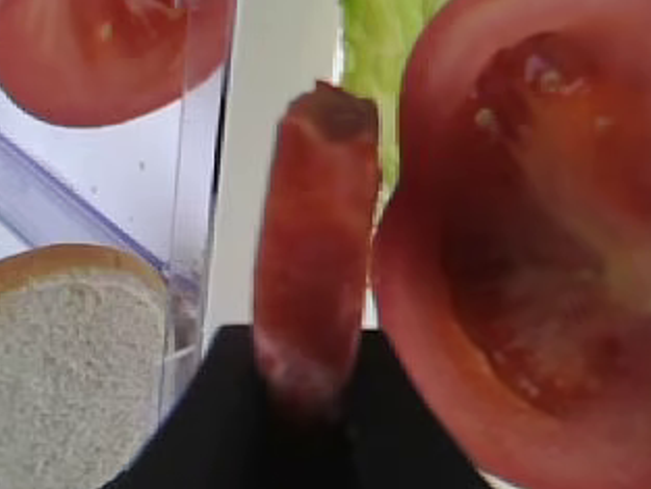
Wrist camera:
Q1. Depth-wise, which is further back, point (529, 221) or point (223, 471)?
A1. Point (529, 221).

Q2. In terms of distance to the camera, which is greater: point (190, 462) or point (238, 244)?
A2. Point (238, 244).

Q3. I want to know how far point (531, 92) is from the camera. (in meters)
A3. 0.153 metres.

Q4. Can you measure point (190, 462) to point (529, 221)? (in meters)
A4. 0.089 metres.

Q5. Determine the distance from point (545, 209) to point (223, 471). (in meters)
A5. 0.088 metres.

